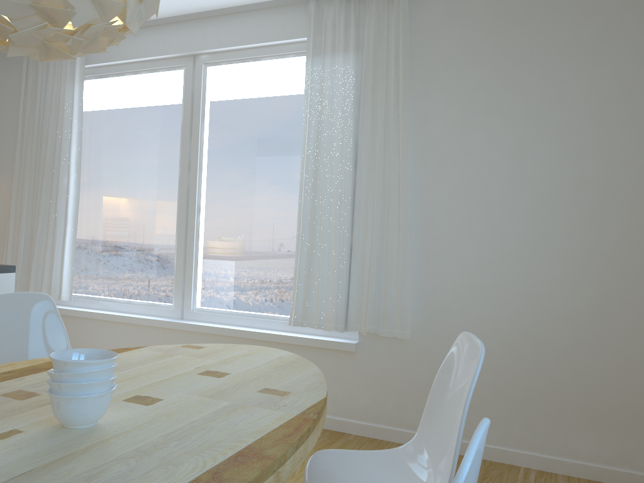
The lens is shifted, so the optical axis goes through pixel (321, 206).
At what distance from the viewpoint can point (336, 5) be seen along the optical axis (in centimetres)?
349

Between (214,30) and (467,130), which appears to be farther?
(214,30)

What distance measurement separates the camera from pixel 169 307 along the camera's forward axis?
404 centimetres

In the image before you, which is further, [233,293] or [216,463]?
[233,293]

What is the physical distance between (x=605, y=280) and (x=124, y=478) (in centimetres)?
257

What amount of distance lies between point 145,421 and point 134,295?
3058mm

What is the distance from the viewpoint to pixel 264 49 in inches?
151

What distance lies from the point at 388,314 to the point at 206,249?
1457 millimetres

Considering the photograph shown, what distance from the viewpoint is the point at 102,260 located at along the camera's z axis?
172 inches

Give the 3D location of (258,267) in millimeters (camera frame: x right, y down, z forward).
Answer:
(-434, 416, 3781)

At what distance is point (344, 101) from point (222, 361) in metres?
1.94

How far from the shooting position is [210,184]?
3.98 meters

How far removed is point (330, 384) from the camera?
3415 millimetres

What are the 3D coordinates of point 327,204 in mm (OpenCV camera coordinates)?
(33, -10, 3391)

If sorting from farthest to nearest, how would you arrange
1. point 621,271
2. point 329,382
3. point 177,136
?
point 177,136
point 329,382
point 621,271

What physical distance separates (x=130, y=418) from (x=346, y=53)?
263cm

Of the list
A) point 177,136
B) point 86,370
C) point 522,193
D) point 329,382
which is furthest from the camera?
point 177,136

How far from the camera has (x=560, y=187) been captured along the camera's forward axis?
2.95 metres

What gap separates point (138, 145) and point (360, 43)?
1.93 meters

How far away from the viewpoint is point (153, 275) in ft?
13.6

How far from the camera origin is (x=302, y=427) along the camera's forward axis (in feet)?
4.34

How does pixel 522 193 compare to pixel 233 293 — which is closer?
pixel 522 193

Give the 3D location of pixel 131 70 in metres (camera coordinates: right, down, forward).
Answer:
(-1.48, -1.06, 4.31)
